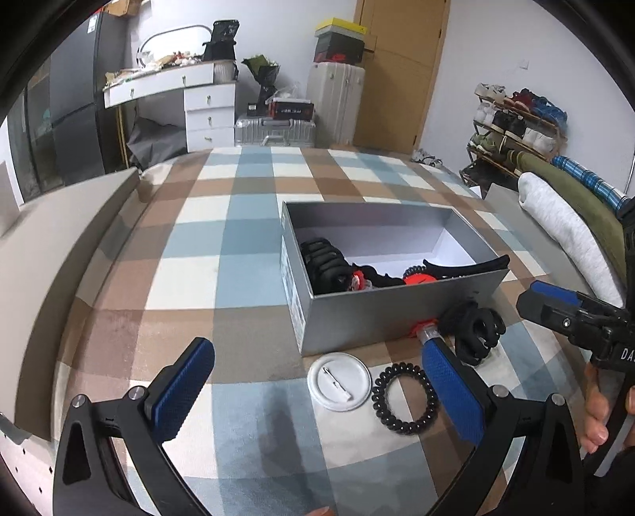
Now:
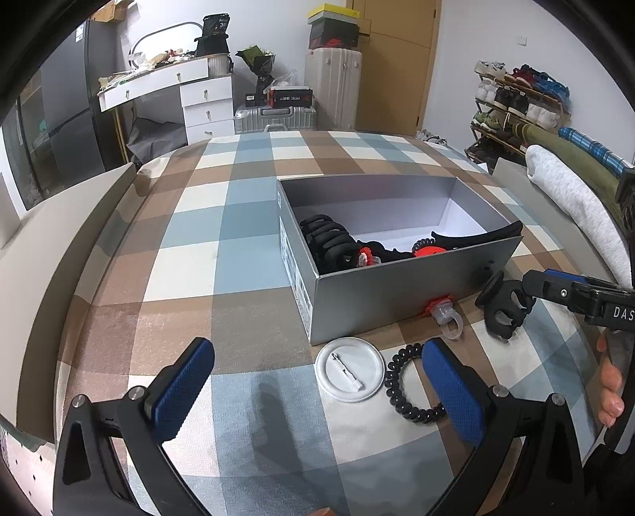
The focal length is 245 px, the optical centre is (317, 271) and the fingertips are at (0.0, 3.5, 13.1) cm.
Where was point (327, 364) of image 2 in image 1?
[319, 376]
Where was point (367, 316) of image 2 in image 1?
[357, 335]
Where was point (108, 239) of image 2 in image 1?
[110, 244]
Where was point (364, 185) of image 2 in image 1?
[364, 212]
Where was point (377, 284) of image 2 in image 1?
[368, 306]
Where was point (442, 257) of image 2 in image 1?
[431, 285]
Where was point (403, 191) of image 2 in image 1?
[400, 219]
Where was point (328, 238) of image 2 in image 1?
[325, 261]
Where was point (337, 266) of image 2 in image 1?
[331, 287]
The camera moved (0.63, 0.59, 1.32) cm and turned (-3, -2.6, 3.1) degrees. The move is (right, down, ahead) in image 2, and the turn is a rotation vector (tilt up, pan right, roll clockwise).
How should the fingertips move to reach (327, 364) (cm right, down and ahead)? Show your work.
In image 1: (319, 376)
Lens distortion: small
Without the rotation = (319, 376) rotated by (3, 2.6, -3.1) degrees = (335, 361)
Disparity in x = 335 − 327 = 8 px, too small to triangulate
Depth by eye ≈ 14.0 cm
Right of the camera ≈ 0.6 cm
Down from the camera ≈ 5.6 cm
Offset = (right, down, depth) − fingertips = (0.6, 5.6, 14.0) − (0.0, 3.5, 13.1) = (0.6, 2.1, 0.9) cm
Is that point where the fingertips would close? no
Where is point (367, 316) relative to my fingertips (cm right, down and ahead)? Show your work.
In image 1: (357, 335)
Lens distortion: small
Without the rotation = (357, 335) rotated by (3, 2.6, -3.1) degrees = (371, 319)
Disparity in x = 371 − 367 = 4 px, too small to triangulate
Depth by eye ≈ 14.3 cm
Right of the camera = (x − centre x) × depth / focal length = (367 − 317) × 14.3 / 245 = 2.9 cm
Down from the camera = (y − centre y) × depth / focal length = (316 − 271) × 14.3 / 245 = 2.6 cm
Offset = (right, down, depth) − fingertips = (2.9, 2.6, 14.3) − (0.0, 3.5, 13.1) = (2.9, -0.9, 1.2) cm
Is that point where the fingertips would close? maybe
